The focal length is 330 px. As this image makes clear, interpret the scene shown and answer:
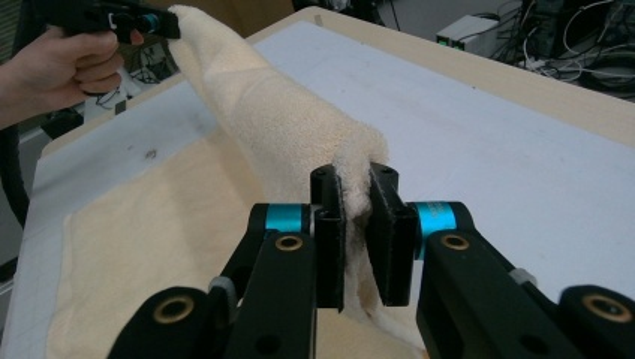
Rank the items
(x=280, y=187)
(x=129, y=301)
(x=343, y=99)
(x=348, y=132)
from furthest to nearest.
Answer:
1. (x=343, y=99)
2. (x=129, y=301)
3. (x=280, y=187)
4. (x=348, y=132)

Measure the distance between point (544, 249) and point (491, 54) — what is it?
1.483m

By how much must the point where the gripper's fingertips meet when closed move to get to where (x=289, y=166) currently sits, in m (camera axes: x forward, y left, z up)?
(0.056, 0.023, 0.013)

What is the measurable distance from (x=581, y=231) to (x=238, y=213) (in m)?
0.266

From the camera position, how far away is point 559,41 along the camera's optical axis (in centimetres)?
129.8

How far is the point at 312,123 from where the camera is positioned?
6.56 inches

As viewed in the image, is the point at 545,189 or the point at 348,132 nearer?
the point at 348,132

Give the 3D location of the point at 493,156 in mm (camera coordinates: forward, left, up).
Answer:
(274, -149, 19)

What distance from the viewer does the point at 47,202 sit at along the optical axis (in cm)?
41.8

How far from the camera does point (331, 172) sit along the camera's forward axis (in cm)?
10.7

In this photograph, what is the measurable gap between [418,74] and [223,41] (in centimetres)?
23.2

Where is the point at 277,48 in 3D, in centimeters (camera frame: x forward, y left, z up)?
(54.8, 6.6, 22.0)

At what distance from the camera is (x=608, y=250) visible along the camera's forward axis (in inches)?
7.91

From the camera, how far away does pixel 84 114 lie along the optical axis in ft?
6.580

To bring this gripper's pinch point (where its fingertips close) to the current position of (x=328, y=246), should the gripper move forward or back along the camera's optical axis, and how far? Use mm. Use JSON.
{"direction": "back", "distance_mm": 34}

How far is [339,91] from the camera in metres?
0.406

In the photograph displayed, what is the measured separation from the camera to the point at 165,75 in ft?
6.806

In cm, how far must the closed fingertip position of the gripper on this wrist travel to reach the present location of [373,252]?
2.6

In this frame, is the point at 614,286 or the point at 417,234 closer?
the point at 417,234

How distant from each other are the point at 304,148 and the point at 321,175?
0.061 metres

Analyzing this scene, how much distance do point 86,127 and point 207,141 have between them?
29.7 cm

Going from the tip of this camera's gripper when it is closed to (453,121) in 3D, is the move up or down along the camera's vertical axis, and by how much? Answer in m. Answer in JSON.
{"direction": "up", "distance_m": 0.062}

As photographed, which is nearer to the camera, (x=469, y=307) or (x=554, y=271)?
(x=469, y=307)

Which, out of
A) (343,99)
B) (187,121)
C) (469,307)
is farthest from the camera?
(187,121)

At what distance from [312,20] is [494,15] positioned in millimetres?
1273

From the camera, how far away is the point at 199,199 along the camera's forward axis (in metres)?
0.337

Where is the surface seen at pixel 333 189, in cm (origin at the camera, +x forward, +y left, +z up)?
(9.3, -0.5, -0.3)
